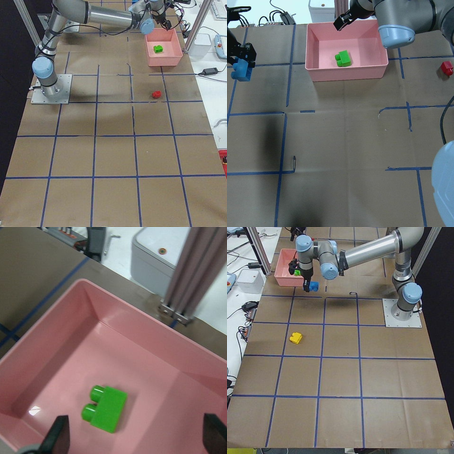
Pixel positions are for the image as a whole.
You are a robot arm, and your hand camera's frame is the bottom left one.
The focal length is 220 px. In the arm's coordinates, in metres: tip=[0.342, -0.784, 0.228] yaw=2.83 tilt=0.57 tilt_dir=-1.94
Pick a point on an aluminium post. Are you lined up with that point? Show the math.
Aluminium post: pixel (202, 269)
Going straight down, the gripper lands at: (123, 436)
Offset right in the picture ≈ 0.108 m
Offset up in the picture ≈ 0.199 m
Picture right, in the arm's axes = (cos(yaw), sin(yaw)) = (cos(2.83), sin(2.83)) = (-0.952, 0.307)
Picture up, in the arm's axes = (-sin(yaw), cos(yaw)) = (-0.307, -0.952)
Move = offset right × picture right + offset up × picture up = 0.108 × (-0.952, 0.307) + 0.199 × (-0.307, -0.952) = (-0.164, -0.156) m
Target = tip + move = (0.342, -0.784) + (-0.164, -0.156) = (0.178, -0.940) m
Length of the move = √((-0.164)² + (-0.156)²) = 0.226 m
Lined up (within 0.02 m)? 0.226 ≥ 0.02, so no
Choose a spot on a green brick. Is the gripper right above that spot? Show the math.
Green brick: pixel (104, 408)
Going straight down, the gripper lands at: (123, 436)
Offset right in the picture ≈ -0.029 m
Offset up in the picture ≈ 0.039 m
Picture right, in the arm's axes = (cos(yaw), sin(yaw)) = (cos(2.83), sin(2.83)) = (-0.952, 0.307)
Picture up, in the arm's axes = (-sin(yaw), cos(yaw)) = (-0.307, -0.952)
Move = offset right × picture right + offset up × picture up = -0.029 × (-0.952, 0.307) + 0.039 × (-0.307, -0.952) = (0.016, -0.046) m
Target = tip + move = (0.342, -0.784) + (0.016, -0.046) = (0.358, -0.830) m
Length of the move = √(0.016² + (-0.046)²) = 0.049 m
Lined up (within 0.02 m)? 0.049 ≥ 0.02, so no
